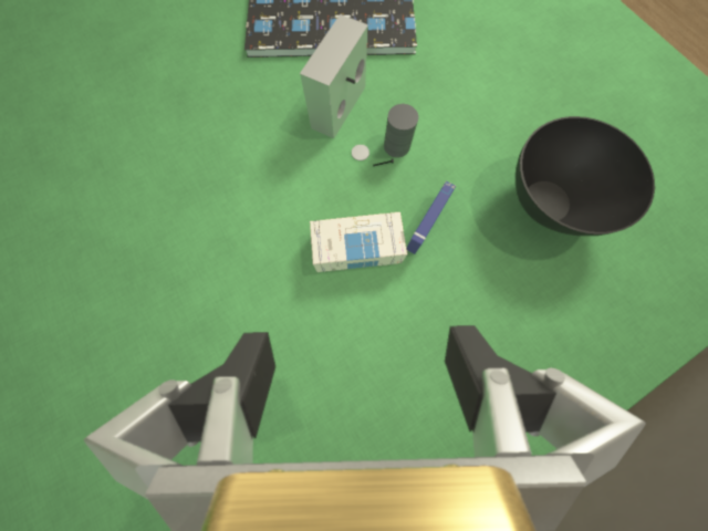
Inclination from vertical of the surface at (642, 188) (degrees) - 14 deg
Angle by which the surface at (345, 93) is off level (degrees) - 90 deg
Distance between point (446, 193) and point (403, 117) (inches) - 3.9 inches
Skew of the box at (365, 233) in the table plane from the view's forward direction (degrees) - 85 deg
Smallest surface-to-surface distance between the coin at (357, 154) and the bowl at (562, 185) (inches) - 6.8 inches
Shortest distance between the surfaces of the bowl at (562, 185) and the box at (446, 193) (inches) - 2.4 inches
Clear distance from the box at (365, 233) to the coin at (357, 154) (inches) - 3.6 inches
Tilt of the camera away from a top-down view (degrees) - 14 deg
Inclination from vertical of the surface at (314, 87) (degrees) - 0 deg
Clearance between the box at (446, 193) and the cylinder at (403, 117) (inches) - 2.7 inches
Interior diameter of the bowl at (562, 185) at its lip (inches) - 5.1 inches
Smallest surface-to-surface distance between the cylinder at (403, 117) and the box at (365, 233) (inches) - 3.7 inches
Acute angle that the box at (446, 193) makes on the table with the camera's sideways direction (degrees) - 58 deg
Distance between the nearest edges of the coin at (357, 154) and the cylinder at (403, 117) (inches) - 0.8 inches
